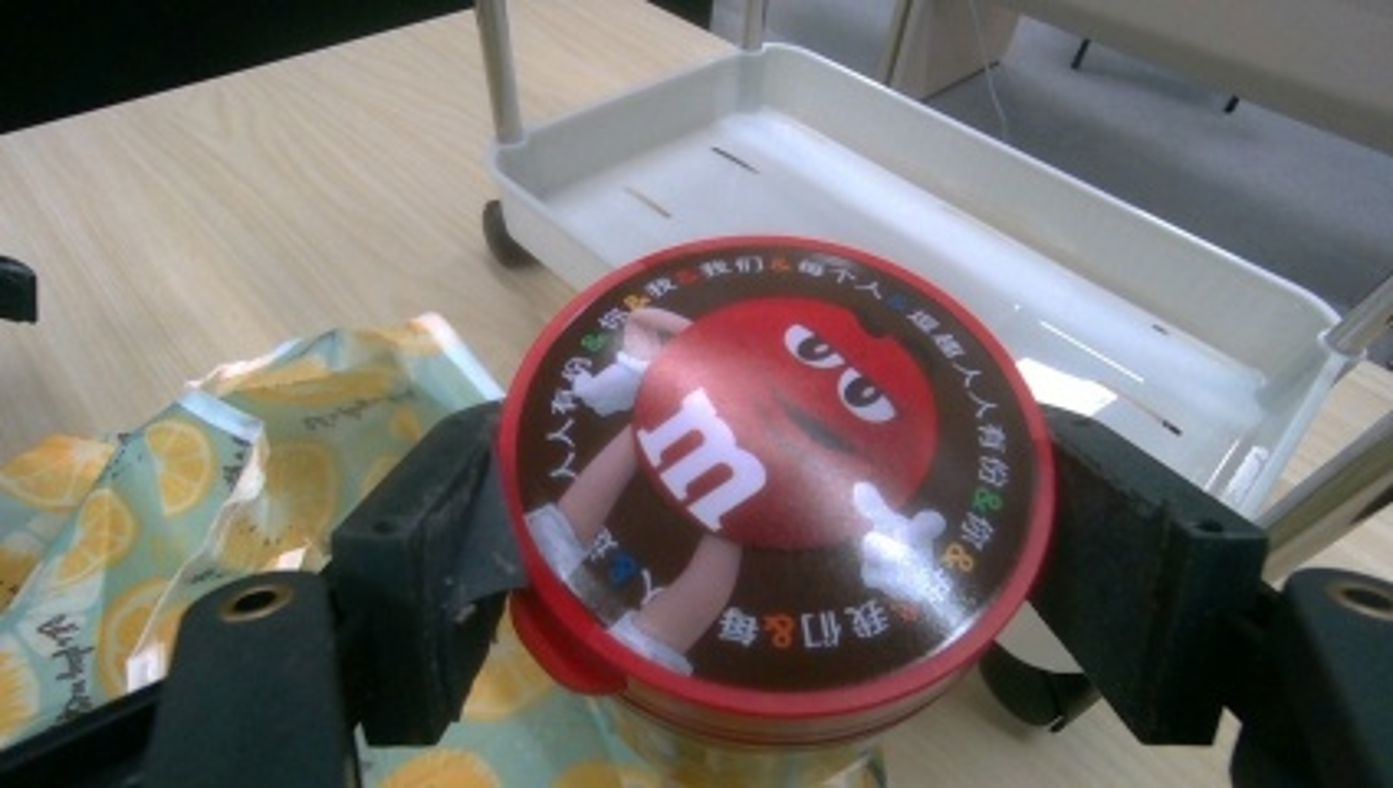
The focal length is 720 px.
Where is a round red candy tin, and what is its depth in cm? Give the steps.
Position in the image: (776, 444)
Edges: (514, 509), (1048, 473)
Span in the image = √((1048 - 514)² + (509 - 473)²) = 535 px
Actual span ≈ 6.0 cm
Distance = focal length × actual span / span in the image = 720 × 6.0 / 535 = 8.1 cm
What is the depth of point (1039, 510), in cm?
7.8
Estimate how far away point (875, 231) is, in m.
0.351
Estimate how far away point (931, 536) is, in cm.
7.6
